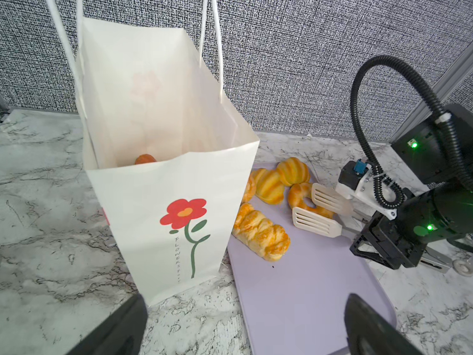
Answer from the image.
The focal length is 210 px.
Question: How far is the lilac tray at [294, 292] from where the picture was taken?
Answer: Maybe 35.4 cm.

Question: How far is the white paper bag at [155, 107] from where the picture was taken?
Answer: Maybe 30.9 cm.

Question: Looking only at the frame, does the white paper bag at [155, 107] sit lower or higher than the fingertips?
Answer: The white paper bag at [155, 107] is higher in the frame.

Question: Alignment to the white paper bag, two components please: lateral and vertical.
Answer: 12.5 cm to the left and 4.2 cm up should do it.

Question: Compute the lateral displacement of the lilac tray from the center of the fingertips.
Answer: Should be 8.9 cm to the right.

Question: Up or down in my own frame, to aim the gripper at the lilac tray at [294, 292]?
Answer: To aim directly at the lilac tray at [294, 292], the end effector must shift, in its own frame, down.

